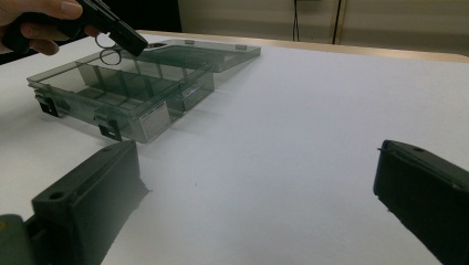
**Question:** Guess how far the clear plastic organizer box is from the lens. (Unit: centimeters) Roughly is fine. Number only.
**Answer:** 32

